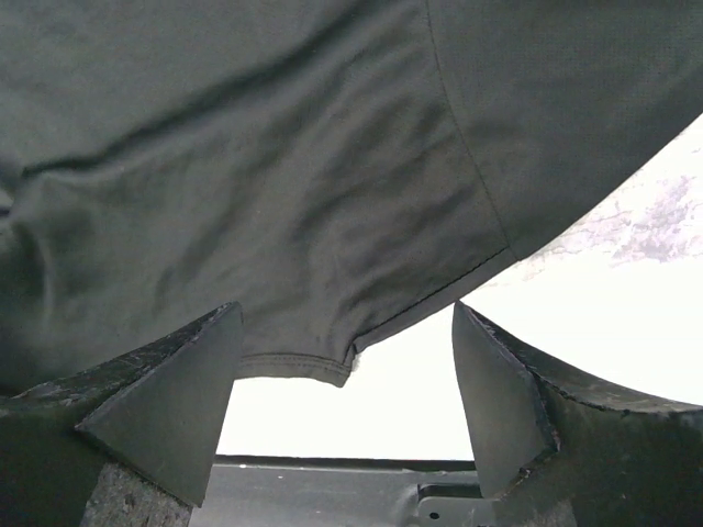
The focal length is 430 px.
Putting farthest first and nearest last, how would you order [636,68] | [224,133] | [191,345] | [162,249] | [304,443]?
[304,443]
[162,249]
[224,133]
[636,68]
[191,345]

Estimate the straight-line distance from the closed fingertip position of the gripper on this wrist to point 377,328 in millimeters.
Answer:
92

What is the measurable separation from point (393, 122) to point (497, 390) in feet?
0.463

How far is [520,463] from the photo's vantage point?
8.5 cm

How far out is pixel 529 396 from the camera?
8.0 centimetres

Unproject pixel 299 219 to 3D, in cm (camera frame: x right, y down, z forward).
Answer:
(-3.2, -2.2, 22.7)

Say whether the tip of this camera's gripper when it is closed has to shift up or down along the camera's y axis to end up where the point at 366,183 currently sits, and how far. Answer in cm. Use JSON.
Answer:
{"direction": "up", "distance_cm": 5.7}

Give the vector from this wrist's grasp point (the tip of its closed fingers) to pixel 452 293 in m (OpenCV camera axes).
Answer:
(0.053, -0.002, 0.075)

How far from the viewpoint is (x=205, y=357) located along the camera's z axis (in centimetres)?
11.5

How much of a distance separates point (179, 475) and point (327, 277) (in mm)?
144

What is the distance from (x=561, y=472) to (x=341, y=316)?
179 mm

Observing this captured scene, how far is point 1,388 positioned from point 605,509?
1.301ft

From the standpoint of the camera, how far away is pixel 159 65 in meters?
0.214

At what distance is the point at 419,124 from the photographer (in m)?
0.201

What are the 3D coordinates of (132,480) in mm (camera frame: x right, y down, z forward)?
(-42, 41, 79)

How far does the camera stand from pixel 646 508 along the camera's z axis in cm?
5.3

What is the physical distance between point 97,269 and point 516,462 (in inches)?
10.40

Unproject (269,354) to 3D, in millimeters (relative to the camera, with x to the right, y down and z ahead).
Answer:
(-54, 55, 258)

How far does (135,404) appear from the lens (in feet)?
0.263

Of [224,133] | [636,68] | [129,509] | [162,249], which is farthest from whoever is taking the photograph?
[162,249]

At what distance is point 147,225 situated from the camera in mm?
246

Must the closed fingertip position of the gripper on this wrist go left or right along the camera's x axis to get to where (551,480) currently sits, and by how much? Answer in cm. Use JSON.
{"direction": "right", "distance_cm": 3.7}

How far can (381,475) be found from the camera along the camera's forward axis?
0.885 feet

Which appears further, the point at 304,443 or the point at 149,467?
the point at 304,443

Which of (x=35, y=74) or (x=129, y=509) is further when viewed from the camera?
(x=35, y=74)

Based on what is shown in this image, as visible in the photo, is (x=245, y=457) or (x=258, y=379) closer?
(x=258, y=379)

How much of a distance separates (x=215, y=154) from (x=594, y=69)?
7.14 inches
